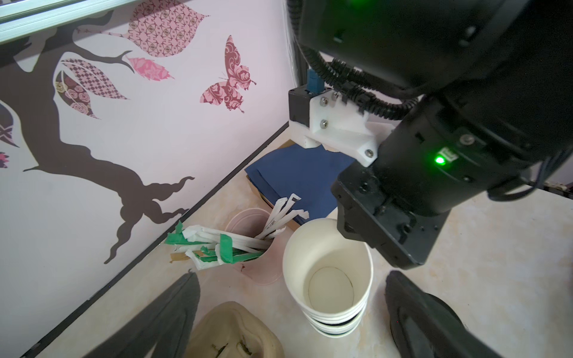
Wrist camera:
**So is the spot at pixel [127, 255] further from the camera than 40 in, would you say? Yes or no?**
No

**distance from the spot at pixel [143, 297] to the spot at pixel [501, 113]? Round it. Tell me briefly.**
About 23 in.

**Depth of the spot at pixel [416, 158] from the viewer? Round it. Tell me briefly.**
Looks like 4 in.

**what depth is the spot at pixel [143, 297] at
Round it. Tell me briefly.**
Roughly 16 in.

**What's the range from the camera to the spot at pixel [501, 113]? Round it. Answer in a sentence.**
That's 3 in.

